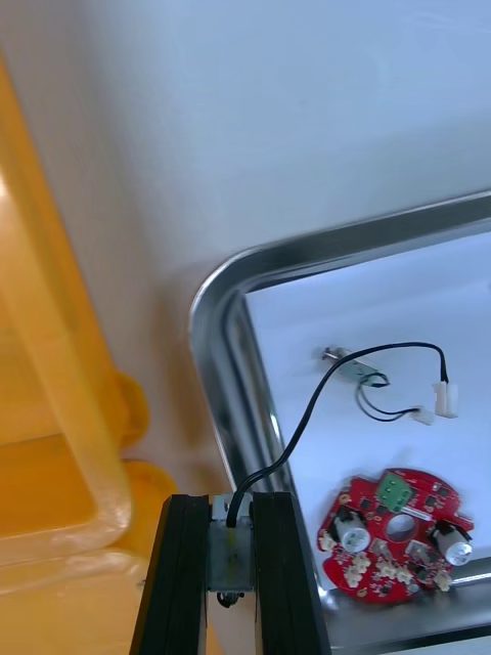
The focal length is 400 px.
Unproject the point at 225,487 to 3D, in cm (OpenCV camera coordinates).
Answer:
(-0.6, 10.1, 23.8)

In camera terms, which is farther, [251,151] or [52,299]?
[251,151]

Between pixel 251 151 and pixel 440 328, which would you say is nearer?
pixel 251 151

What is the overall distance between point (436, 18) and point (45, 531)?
0.857 ft

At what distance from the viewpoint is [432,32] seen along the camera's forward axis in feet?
0.534

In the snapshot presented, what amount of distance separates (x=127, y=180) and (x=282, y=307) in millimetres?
94

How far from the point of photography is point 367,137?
17.6 centimetres

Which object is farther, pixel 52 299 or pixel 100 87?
pixel 100 87

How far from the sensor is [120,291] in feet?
0.652

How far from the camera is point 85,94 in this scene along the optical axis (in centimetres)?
17.1

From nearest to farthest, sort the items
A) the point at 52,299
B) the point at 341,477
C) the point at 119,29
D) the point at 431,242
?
the point at 52,299 < the point at 119,29 < the point at 431,242 < the point at 341,477

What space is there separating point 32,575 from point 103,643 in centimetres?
16.1

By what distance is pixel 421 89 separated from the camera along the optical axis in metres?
0.169

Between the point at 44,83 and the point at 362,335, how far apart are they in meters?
0.185

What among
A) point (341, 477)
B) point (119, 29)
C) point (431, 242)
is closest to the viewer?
point (119, 29)

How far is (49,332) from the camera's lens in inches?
5.21

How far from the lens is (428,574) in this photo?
0.243 meters

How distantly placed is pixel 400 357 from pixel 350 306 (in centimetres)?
4.0

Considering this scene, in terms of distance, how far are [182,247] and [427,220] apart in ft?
0.349

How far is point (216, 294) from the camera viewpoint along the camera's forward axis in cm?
16.8

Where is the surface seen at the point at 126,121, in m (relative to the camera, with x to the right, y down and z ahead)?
(-0.048, -0.085, 0.174)

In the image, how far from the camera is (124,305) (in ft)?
0.660

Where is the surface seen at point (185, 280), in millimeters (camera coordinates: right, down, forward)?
(-24, -18, 197)
